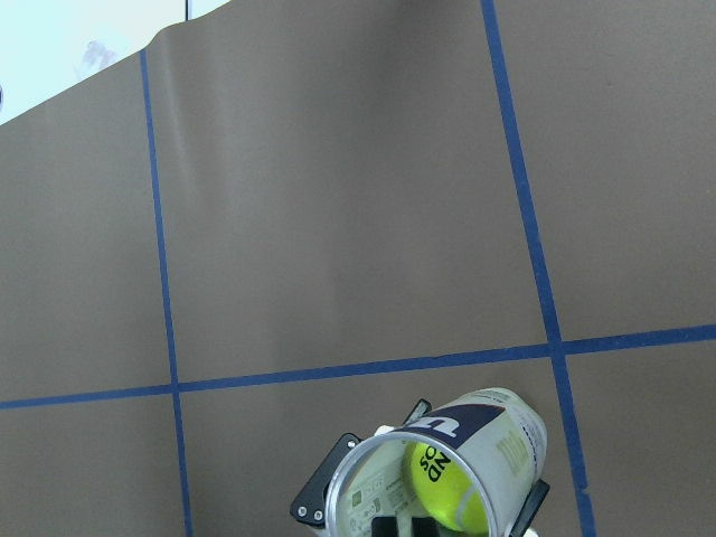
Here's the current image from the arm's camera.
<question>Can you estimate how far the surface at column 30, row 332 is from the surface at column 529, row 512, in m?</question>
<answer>0.694 m</answer>
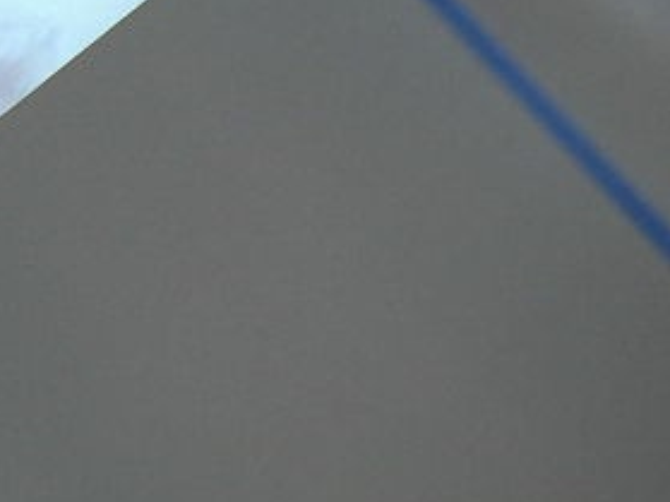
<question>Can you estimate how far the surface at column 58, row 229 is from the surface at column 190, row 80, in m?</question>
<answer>0.090 m</answer>
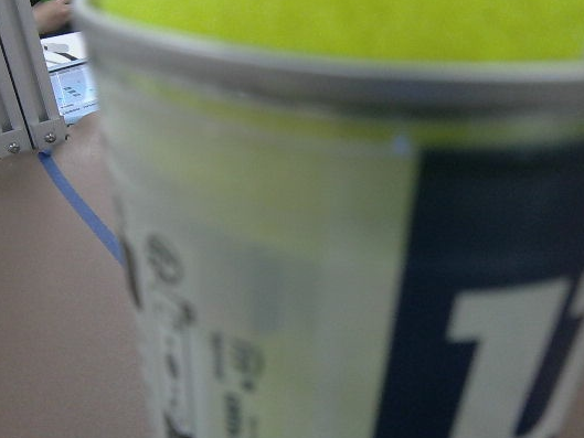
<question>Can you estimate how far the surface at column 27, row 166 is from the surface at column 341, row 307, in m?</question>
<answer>0.430 m</answer>
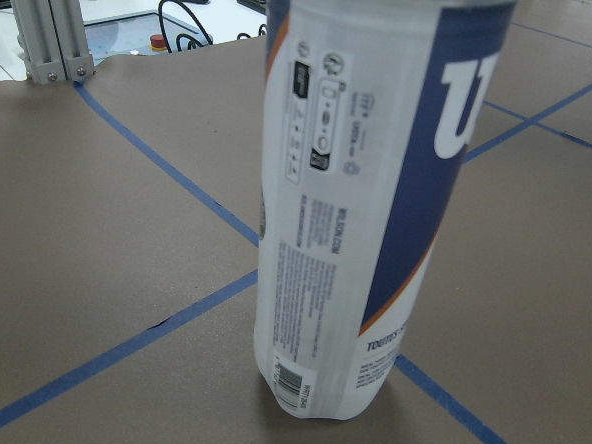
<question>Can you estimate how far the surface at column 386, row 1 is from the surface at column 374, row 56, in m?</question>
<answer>0.013 m</answer>
